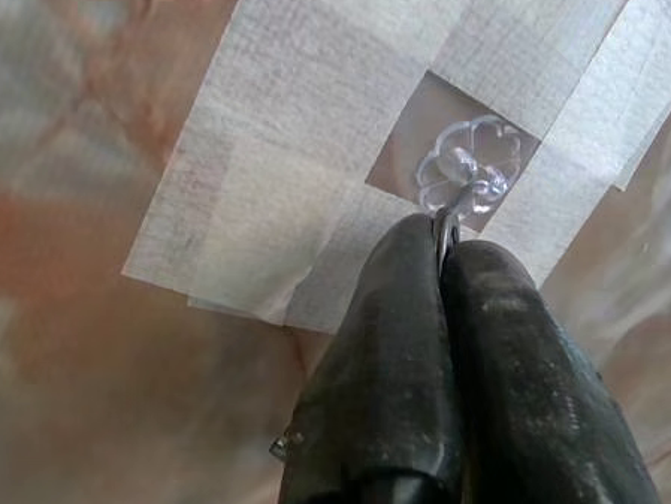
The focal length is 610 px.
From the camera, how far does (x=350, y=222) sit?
4.55 inches

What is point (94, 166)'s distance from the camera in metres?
0.091

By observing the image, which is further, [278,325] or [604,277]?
[604,277]

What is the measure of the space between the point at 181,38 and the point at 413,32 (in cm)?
3.8

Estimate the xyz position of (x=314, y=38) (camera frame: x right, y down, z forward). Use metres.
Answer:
(-0.003, -0.033, 0.093)

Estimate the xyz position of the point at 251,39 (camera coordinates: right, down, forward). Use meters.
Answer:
(-0.012, -0.031, 0.090)

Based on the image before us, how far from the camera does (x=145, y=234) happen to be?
100 millimetres

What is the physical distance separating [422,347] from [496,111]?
0.067 metres

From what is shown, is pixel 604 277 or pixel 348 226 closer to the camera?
pixel 348 226

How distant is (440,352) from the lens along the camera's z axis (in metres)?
0.064

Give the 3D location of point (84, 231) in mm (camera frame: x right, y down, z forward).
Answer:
(-39, -3, 95)

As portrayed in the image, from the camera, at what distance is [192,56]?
8.8cm

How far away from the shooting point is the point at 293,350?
0.128 metres

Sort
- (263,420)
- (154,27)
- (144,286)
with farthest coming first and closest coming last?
(263,420) → (144,286) → (154,27)

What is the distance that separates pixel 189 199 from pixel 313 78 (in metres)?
0.028

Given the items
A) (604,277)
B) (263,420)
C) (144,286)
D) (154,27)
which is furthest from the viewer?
(604,277)

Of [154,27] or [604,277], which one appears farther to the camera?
[604,277]

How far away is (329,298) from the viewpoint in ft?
0.406

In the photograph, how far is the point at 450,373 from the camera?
0.206 feet

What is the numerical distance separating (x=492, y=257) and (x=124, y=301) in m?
0.063

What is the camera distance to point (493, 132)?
0.118 m

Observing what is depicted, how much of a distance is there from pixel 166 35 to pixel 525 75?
0.066 m
